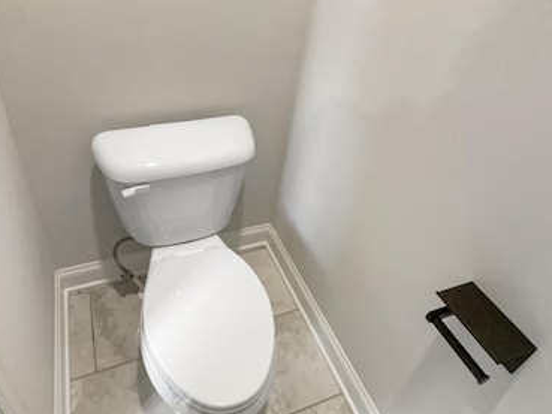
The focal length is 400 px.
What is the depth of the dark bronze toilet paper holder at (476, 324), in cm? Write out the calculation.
Edges: (437, 292), (514, 373)
Real size ≈ 19.1 cm
Apparent size = √((514 − 437)² + (373 − 292)²) = 112 px
Depth = focal length × real size / apparent size = 400 × 19.1 / 112 = 68.2 cm
